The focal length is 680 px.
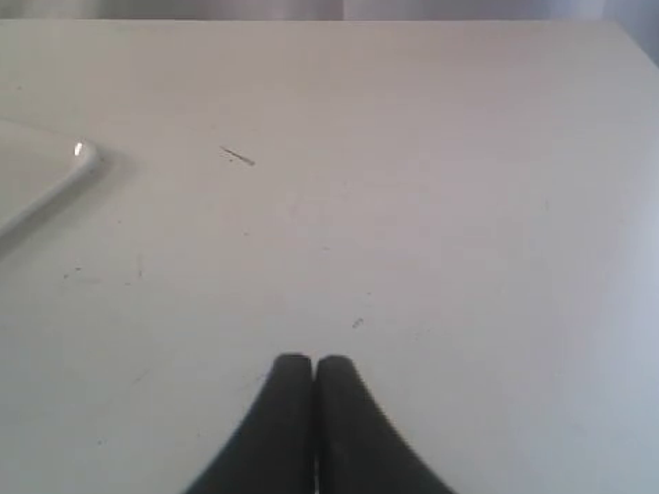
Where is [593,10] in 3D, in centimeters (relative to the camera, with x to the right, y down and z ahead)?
(26.9, -24.3, 70.5)

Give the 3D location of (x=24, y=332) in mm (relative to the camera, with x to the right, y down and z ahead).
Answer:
(-157, 44, 351)

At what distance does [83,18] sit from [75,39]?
10.9 centimetres

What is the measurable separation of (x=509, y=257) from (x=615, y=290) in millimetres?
58

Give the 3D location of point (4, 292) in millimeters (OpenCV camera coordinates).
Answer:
(-179, 25, 374)

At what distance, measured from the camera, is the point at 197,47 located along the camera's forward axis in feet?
2.12

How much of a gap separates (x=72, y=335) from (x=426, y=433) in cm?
18.3

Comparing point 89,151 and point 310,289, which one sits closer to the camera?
point 310,289

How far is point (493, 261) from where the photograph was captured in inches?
15.83

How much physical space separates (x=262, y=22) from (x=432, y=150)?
0.973 ft

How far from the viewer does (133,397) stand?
0.32m

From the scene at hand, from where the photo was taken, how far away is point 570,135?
0.52m

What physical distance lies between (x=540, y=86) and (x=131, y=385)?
43.1cm

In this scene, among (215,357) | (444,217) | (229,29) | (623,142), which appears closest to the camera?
(215,357)

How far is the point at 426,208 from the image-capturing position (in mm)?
443

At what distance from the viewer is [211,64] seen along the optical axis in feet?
2.02

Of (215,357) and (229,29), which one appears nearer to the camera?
(215,357)

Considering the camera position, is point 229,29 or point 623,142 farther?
point 229,29

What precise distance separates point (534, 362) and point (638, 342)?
5.8cm

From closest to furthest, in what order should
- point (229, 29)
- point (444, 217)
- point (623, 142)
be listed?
point (444, 217) < point (623, 142) < point (229, 29)

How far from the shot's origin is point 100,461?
293 mm

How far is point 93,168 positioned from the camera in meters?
0.47

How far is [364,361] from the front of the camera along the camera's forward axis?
34.0 cm
